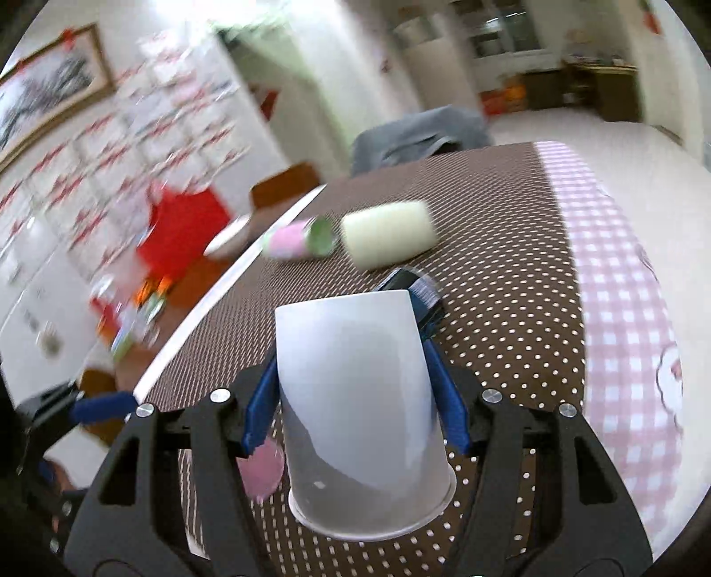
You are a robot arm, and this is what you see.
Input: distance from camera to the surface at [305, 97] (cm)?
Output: 200.1 centimeters.
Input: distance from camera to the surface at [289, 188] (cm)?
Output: 105.0 centimeters.
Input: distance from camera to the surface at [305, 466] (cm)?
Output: 7.6 centimeters.
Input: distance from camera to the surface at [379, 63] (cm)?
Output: 203.1 centimeters.
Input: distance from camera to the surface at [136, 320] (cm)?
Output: 52.2 centimeters.
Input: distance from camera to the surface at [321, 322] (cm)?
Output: 8.0 centimeters.
